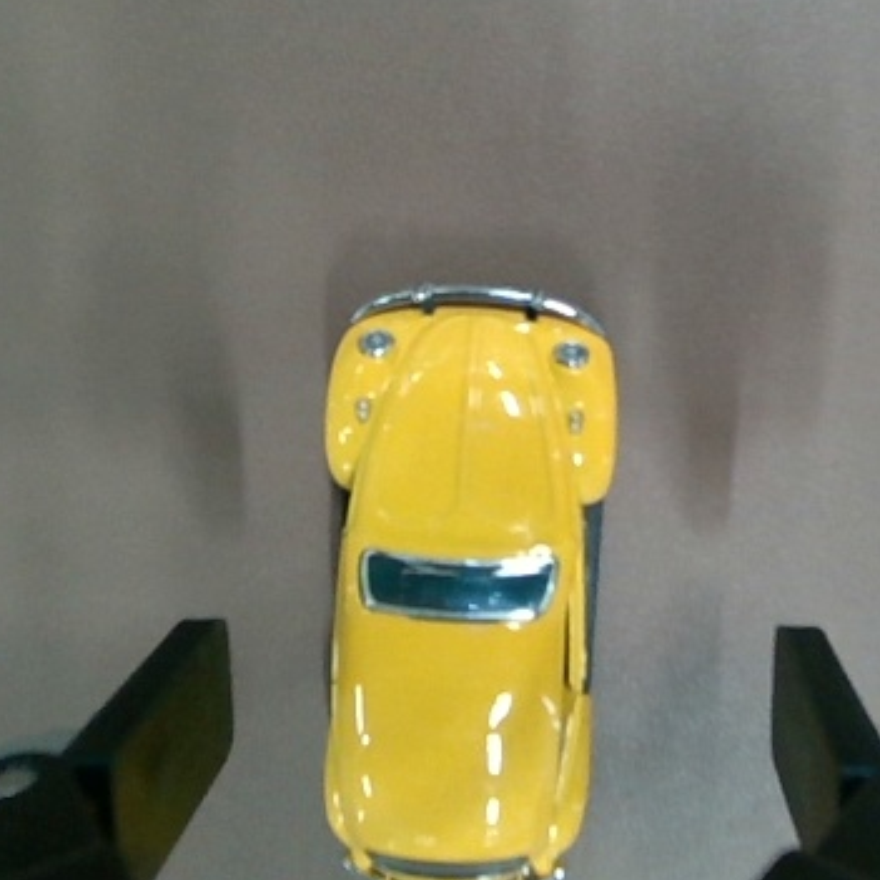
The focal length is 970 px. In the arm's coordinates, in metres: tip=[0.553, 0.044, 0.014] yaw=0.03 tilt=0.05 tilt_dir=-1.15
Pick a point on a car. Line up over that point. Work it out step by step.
Car: at (462, 580)
Spot straight below the gripper: (511, 650)
Offset right in the image: about -0.005 m
Offset up in the image: about 0.023 m
Image right, in the arm's axes = (cos(yaw), sin(yaw)) = (cos(0.03), sin(0.03)) = (1.000, 0.030)
Image up, in the arm's axes = (-sin(yaw), cos(yaw)) = (-0.030, 1.000)
Move = offset right * image right + offset up * image up = -0.005 * (1.000, 0.030) + 0.023 * (-0.030, 1.000) = (-0.006, 0.023) m
Target = tip + move = (0.553, 0.044) + (-0.006, 0.023) = (0.547, 0.067) m
Length of the move = sqrt((-0.006)^2 + 0.023^2) = 0.024 m
Lined up to begin with (within 0.02 m)? 0.024 >= 0.02, so no
